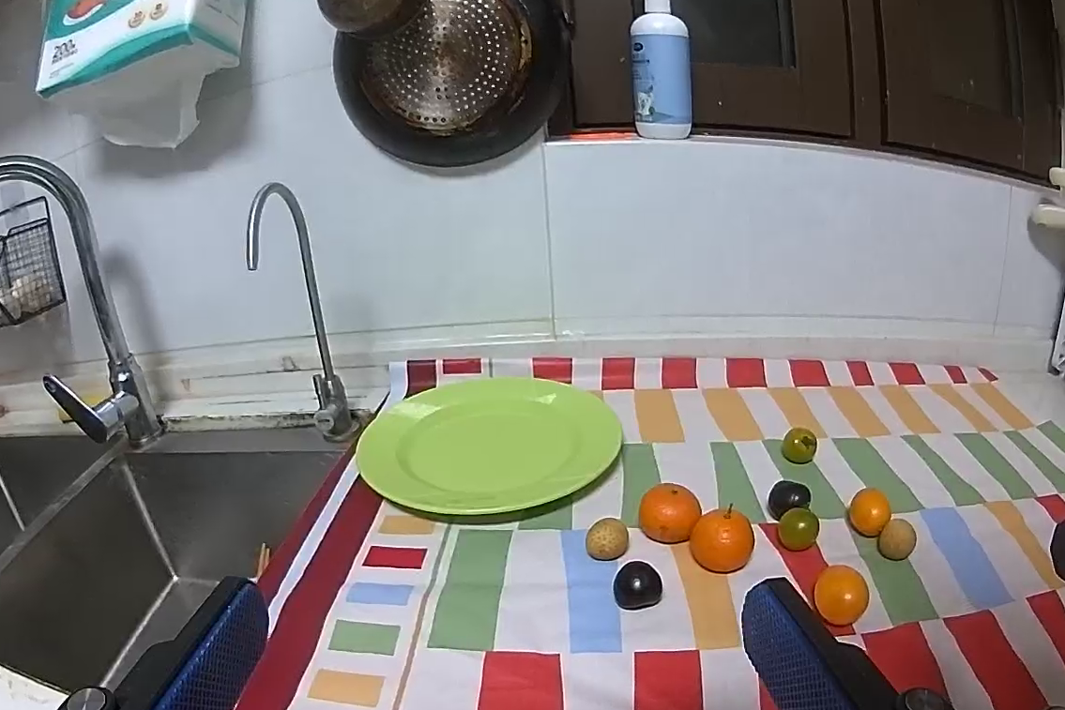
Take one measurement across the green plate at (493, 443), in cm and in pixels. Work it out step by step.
Physical size ≈ 21.5 cm
Opposite edges: (357, 450), (620, 442)
Size in the image = √((620 - 357)² + (450 - 442)²) = 263 px
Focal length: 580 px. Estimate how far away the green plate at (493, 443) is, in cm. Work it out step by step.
Distance from the camera = focal length × physical size / size in the image = 580 × 21.5 / 263 = 47.4 cm
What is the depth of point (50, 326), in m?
0.655
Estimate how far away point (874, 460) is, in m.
0.419
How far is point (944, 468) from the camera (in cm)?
39.3
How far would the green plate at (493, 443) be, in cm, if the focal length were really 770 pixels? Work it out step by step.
Distance from the camera = focal length × physical size / size in the image = 770 × 21.5 / 263 = 62.9 cm
